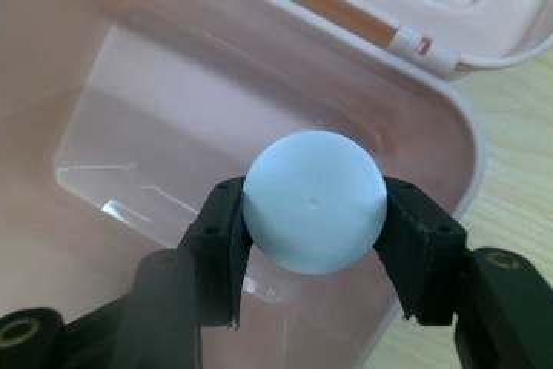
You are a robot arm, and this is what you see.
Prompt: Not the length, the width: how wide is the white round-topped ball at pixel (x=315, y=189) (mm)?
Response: My estimate is 37 millimetres.

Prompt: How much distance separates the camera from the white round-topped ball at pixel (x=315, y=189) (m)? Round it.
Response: Approximately 0.08 metres.

